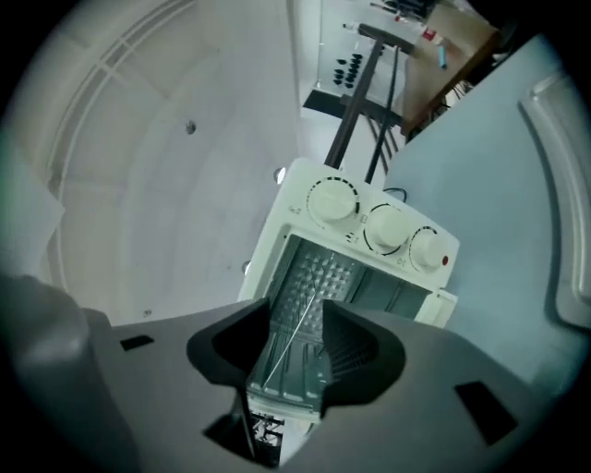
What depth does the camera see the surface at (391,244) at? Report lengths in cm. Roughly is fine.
12

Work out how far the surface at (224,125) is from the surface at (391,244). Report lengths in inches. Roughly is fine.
141

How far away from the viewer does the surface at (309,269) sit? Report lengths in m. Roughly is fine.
0.37

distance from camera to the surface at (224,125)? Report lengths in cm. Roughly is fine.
230

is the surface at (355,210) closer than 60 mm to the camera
No

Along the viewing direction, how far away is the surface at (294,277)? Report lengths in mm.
377

